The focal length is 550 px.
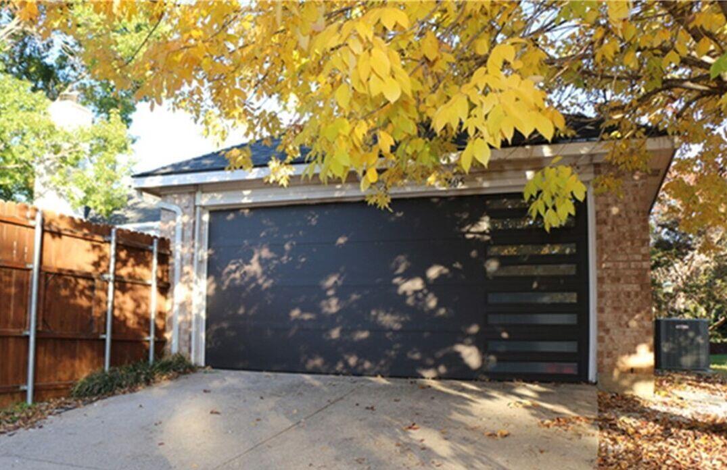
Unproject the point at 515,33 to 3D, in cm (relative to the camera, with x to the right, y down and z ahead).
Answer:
(111, -147, 400)

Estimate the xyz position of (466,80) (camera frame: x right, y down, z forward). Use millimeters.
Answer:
(716, -1069, 3809)

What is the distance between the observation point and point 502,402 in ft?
20.4

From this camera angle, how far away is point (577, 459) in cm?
434

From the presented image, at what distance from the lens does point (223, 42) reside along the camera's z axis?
4242 millimetres

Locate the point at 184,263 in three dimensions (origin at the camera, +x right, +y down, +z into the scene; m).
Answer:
(-2.87, 0.45, 8.87)

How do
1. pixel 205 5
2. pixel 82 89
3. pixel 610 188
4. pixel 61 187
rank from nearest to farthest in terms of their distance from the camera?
pixel 205 5
pixel 610 188
pixel 61 187
pixel 82 89

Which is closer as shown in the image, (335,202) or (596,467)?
(596,467)

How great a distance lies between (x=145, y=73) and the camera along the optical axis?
4.48 metres

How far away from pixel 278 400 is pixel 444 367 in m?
2.42

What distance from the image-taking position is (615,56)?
4.77 m

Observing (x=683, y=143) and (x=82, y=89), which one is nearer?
(x=683, y=143)

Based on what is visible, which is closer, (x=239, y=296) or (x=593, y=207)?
(x=593, y=207)

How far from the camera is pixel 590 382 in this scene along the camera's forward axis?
7.09 metres

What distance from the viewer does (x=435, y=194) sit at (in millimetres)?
7926

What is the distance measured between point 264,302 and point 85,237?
8.86ft

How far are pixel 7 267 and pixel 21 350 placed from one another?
3.21ft

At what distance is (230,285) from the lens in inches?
346

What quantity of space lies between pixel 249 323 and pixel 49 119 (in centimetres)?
773

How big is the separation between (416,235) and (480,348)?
1.81 m

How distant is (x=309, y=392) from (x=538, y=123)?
5481 mm

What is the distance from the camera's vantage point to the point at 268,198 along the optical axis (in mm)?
8656

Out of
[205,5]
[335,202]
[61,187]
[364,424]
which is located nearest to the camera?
[205,5]
